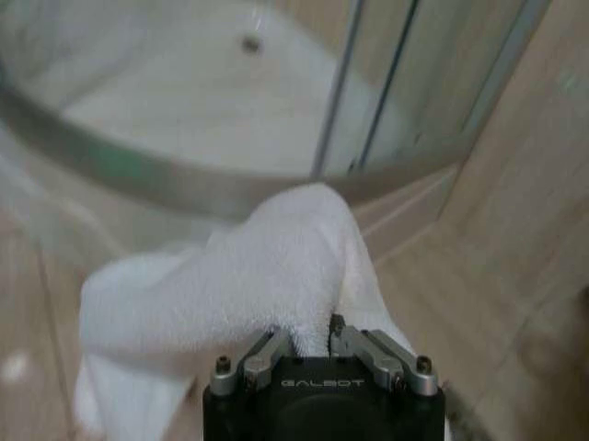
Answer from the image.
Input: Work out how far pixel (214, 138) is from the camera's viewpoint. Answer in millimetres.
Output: 668 millimetres.
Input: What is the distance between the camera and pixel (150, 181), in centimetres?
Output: 46.1 centimetres.
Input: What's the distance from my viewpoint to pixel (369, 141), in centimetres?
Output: 53.5 centimetres.
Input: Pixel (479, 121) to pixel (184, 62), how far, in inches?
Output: 30.6 inches.
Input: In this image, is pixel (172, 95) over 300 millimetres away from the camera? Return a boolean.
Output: True
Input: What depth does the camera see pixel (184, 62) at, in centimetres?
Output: 83.0 centimetres.
